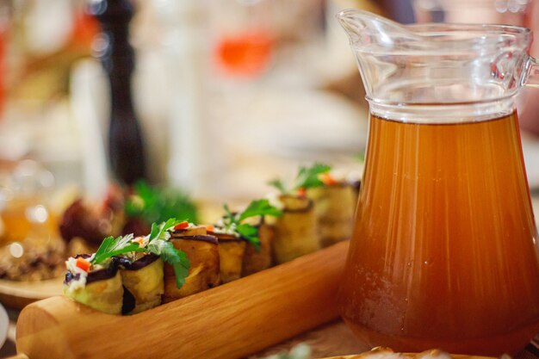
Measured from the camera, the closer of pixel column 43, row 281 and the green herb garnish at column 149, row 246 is the green herb garnish at column 149, row 246.
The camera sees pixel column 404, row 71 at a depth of 63 centimetres.
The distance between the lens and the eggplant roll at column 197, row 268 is 66 centimetres.
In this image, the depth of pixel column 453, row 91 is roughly 63 centimetres.
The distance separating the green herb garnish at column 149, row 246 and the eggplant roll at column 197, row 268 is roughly 4 centimetres.
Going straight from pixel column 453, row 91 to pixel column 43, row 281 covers 36 centimetres.
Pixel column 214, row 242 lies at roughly 67 centimetres from the camera.
